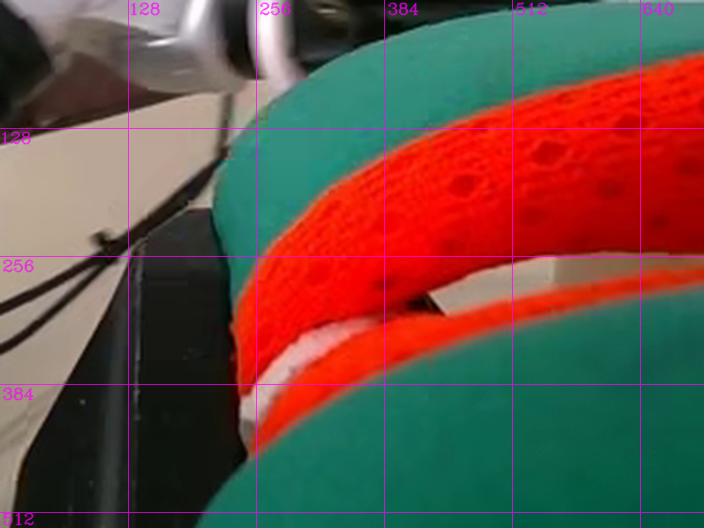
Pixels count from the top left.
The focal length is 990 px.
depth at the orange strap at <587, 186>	7 centimetres
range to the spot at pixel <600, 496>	6 centimetres
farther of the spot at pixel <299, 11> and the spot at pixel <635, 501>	the spot at pixel <299, 11>
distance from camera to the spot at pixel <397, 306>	7 centimetres
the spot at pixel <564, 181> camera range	7 centimetres
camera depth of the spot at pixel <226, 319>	7 centimetres
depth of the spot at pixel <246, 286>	7 centimetres
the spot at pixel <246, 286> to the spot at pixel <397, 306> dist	1 centimetre
